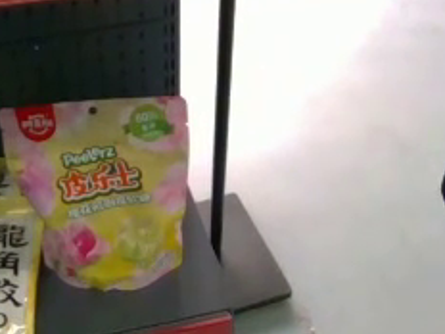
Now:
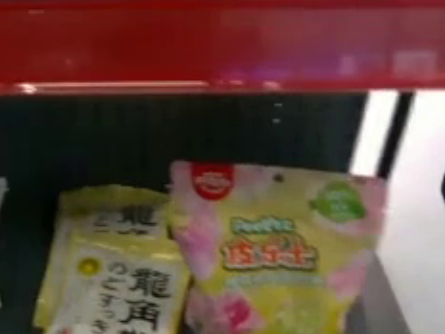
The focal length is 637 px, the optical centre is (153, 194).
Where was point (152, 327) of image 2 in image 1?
[13, 272]
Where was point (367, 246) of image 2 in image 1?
[180, 159]
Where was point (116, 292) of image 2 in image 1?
out of view
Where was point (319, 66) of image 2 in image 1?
out of view
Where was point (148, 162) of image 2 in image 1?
out of view
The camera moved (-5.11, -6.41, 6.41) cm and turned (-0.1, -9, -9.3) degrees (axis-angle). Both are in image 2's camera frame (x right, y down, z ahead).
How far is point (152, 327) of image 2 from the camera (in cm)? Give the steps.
In image 1: (13, 272)
Lens distortion: small
With the camera's turn undone = (13, 272) rotated by (0.1, 9, 9.3) degrees = (104, 254)
Disparity in y = 254 - 327 = -73 px
Pixels from centre = 254 - 194 = 60 px
Depth = (focal length · move down - pixels from centre · move ahead) / disparity = (637 · (-6.41) - 60 · 6.41) / (-73) = (-4083.17 - 384.6) / (-73) = -4467.77 / (-73) = 61.2 cm
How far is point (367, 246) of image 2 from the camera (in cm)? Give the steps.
In image 1: (180, 159)
Lens distortion: small
With the camera's turn undone = (180, 159) rotated by (0.1, 9, 9.3) degrees = (287, 170)
Disparity in x = 287 - 367 = -80 px
Pixels from centre = 287 - 153 = 134 px
Depth = (focal length · move right - pixels from centre · move ahead) / disparity = (637 · (-5.11) - 134 · 6.41) / (-80) = (-3255.07 - 858.94) / (-80) = -4114.01 / (-80) = 51.4 cm
